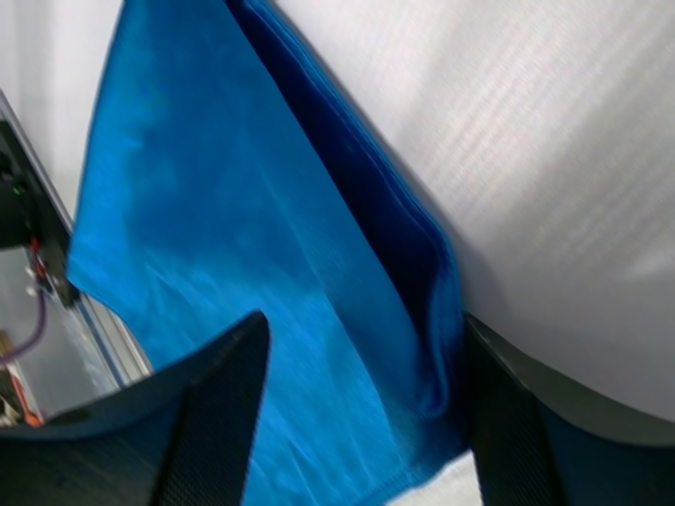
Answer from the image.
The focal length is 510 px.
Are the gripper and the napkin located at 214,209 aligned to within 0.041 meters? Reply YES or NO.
NO
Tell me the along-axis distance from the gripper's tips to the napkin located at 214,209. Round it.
~0.08 meters
